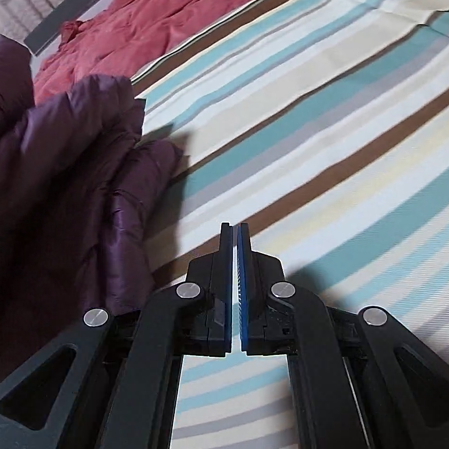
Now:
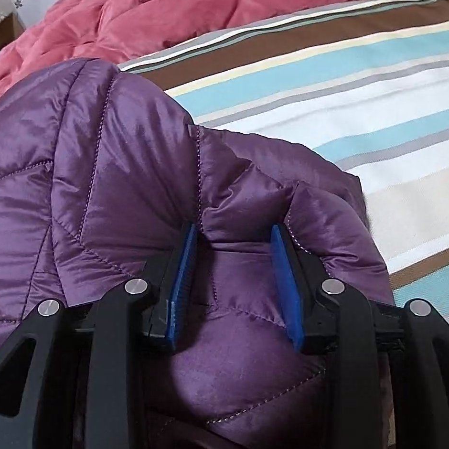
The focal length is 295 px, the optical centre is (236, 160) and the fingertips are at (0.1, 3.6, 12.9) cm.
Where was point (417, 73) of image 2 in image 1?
[258, 41]
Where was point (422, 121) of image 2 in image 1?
[252, 69]
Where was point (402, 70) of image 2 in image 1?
[248, 45]
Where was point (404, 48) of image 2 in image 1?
[256, 29]
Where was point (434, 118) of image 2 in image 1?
[261, 64]
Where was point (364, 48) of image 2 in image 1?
[229, 41]
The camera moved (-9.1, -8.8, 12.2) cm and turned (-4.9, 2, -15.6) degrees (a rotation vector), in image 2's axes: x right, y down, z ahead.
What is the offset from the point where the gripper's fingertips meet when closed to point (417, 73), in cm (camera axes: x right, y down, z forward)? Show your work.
Same point in image 1: (258, 41)
Lens distortion: too large to triangulate
Depth by eye ≈ 19.9 cm
Right of the camera ≈ 14.7 cm
Down from the camera ≈ -7.1 cm
From the fingertips = (right, down, depth) − fingertips = (14.7, -7.1, 19.9) − (0.1, 3.6, 12.9) = (14.6, -10.7, 7.0) cm
Is that point where the fingertips would close? no
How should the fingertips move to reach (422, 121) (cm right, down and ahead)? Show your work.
Same point in image 1: (252, 69)
Lens distortion: too large to triangulate
Depth by eye ≈ 16.9 cm
Right of the camera ≈ 12.6 cm
Down from the camera ≈ -2.6 cm
From the fingertips = (right, down, depth) − fingertips = (12.6, -2.6, 16.9) − (0.1, 3.6, 12.9) = (12.5, -6.2, 4.0) cm
Is that point where the fingertips would close? no
